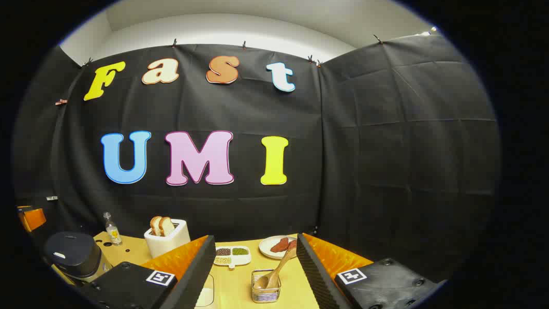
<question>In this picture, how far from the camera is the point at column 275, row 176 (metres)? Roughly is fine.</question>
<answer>0.95 metres</answer>
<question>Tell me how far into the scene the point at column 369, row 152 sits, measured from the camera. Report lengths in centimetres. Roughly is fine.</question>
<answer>86 centimetres</answer>
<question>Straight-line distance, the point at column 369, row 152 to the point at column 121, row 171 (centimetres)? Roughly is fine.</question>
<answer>137 centimetres</answer>
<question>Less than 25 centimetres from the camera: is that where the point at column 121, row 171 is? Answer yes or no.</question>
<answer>no</answer>
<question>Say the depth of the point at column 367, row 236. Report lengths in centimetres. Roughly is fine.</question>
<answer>72 centimetres</answer>
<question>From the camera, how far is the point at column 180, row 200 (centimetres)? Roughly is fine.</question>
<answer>72 centimetres</answer>
